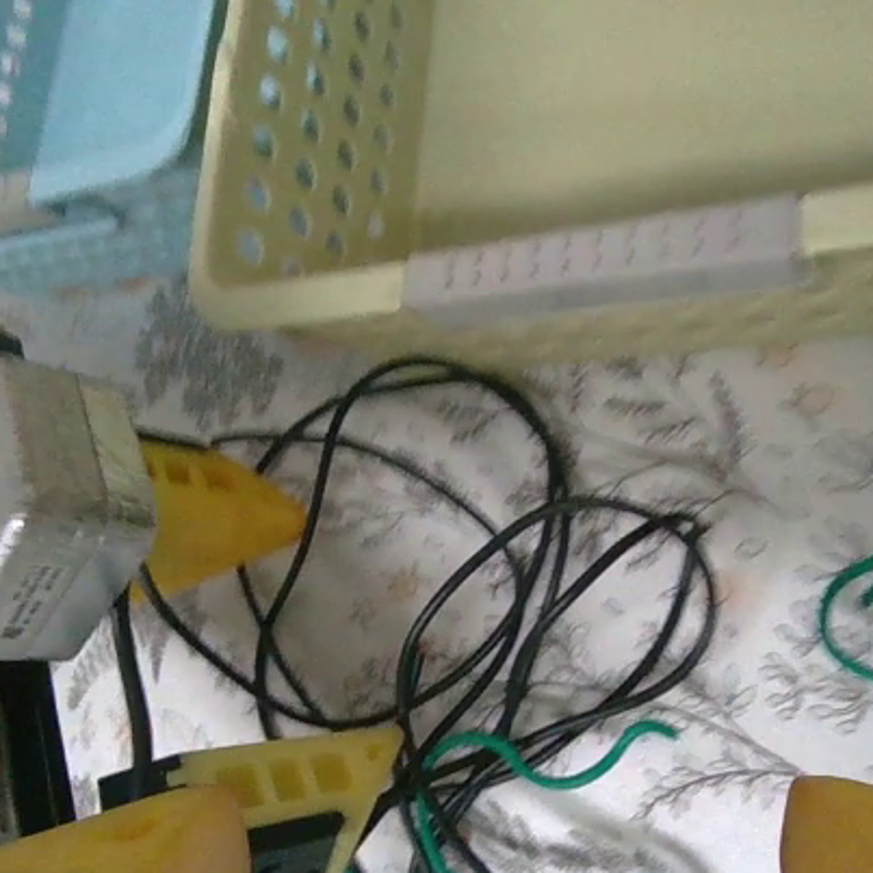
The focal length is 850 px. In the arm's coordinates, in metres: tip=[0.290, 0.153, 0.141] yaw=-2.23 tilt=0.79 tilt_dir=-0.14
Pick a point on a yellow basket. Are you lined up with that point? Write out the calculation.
Yellow basket: pixel (486, 172)
Spot straight below the gripper: (752, 751)
Gap right in the picture ≈ -0.068 m
Gap up in the picture ≈ 0.179 m
Picture right, in the arm's axes = (cos(yaw), sin(yaw)) = (cos(-2.23), sin(-2.23)) = (-0.612, -0.790)
Picture up, in the arm's axes = (-sin(yaw), cos(yaw)) = (0.790, -0.612)
Move = gap right · picture right + gap up · picture up = -0.068 · (-0.612, -0.790) + 0.179 · (0.790, -0.612) = (0.183, -0.056) m
Target = tip + move = (0.290, 0.153) + (0.183, -0.056) = (0.473, 0.097) m
Length of the move = √(0.183² + (-0.056)²) = 0.191 m
Lined up (within 0.02 m)? 0.191 ≥ 0.02, so no
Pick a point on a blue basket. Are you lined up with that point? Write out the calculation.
Blue basket: pixel (5, 139)
Spot straight below the gripper: (752, 751)
Gap right in the picture ≈ -0.303 m
Gap up in the picture ≈ 0.262 m
Picture right, in the arm's axes = (cos(yaw), sin(yaw)) = (cos(-2.23), sin(-2.23)) = (-0.612, -0.790)
Picture up, in the arm's axes = (-sin(yaw), cos(yaw)) = (0.790, -0.612)
Move = gap right · picture right + gap up · picture up = -0.303 · (-0.612, -0.790) + 0.262 · (0.790, -0.612) = (0.392, 0.079) m
Target = tip + move = (0.290, 0.153) + (0.392, 0.079) = (0.682, 0.232) m
Length of the move = √(0.392² + 0.079²) = 0.400 m
Lined up (within 0.02 m)? 0.400 ≥ 0.02, so no
